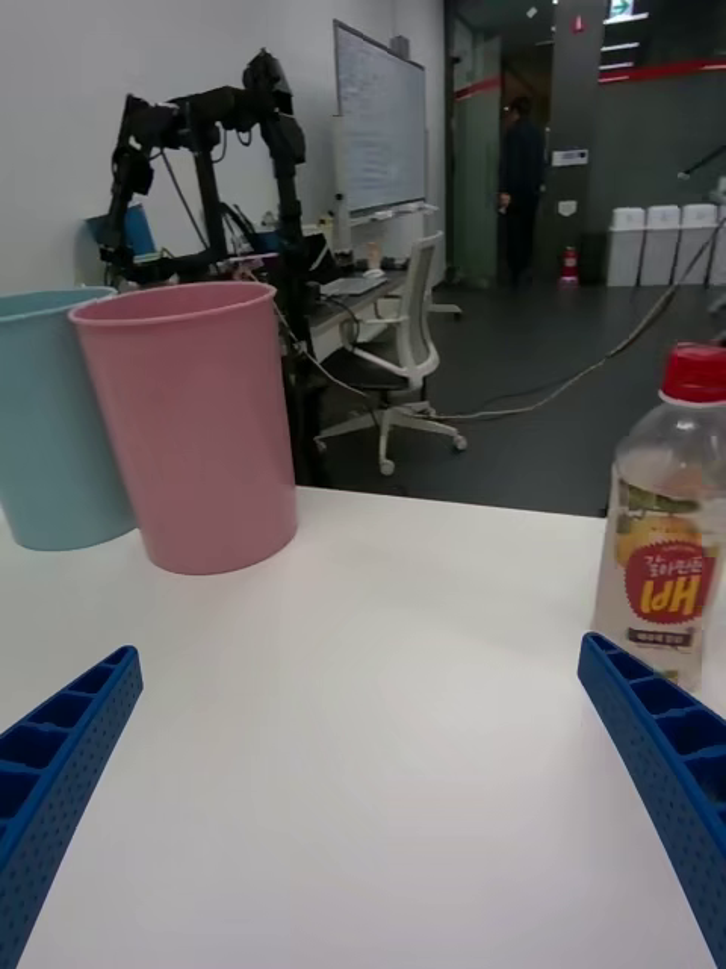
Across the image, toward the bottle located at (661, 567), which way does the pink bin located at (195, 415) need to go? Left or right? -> right
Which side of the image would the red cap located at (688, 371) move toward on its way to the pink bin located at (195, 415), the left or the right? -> left
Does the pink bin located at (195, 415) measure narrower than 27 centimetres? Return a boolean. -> true
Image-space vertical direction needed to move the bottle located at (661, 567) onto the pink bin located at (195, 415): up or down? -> up
